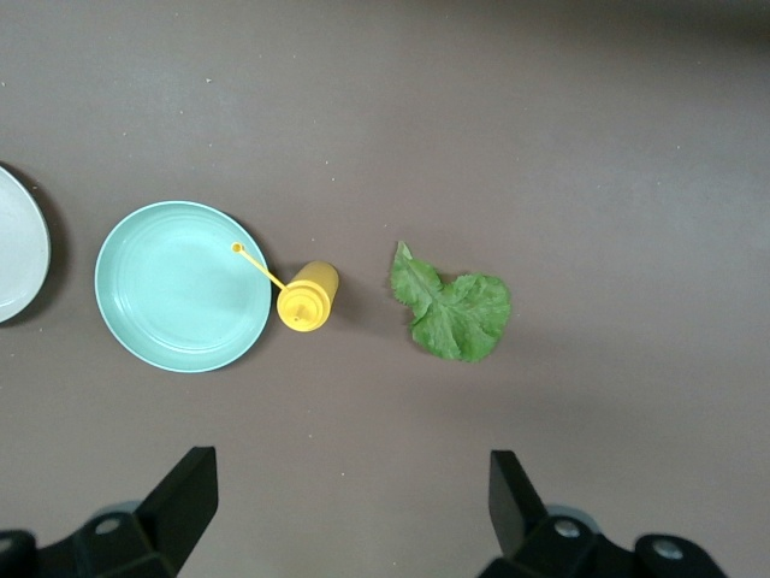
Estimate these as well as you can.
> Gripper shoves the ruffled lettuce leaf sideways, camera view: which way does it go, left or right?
right
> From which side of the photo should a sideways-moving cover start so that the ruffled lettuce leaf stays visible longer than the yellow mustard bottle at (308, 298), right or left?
left
